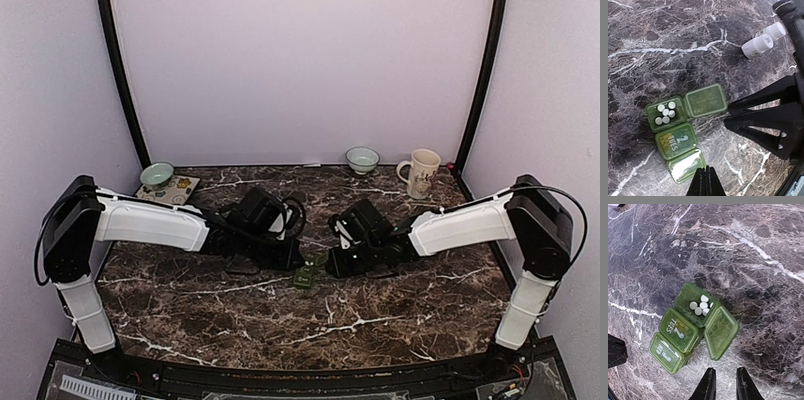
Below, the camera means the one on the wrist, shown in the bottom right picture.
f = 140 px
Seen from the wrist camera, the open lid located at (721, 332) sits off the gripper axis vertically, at 1.2 inches up.
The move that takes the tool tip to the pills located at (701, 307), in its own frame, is 0.9 inches to the left, 1.0 inches up and 2.2 inches forward.
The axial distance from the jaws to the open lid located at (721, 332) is 0.4 inches.
